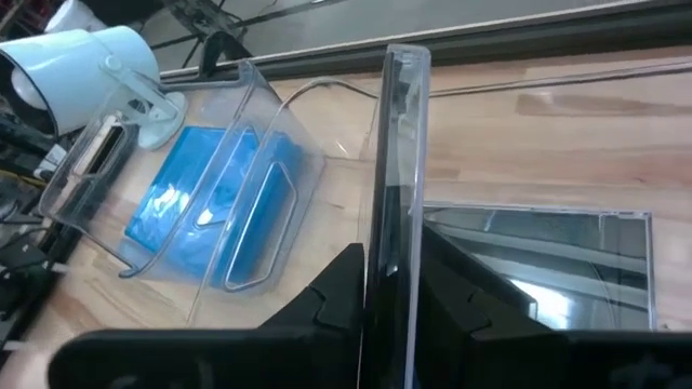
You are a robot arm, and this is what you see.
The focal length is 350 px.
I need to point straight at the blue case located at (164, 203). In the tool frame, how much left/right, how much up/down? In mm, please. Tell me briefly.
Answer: You'd move 196 mm left and 74 mm down.
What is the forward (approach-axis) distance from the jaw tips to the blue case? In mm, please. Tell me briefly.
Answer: 232 mm more.
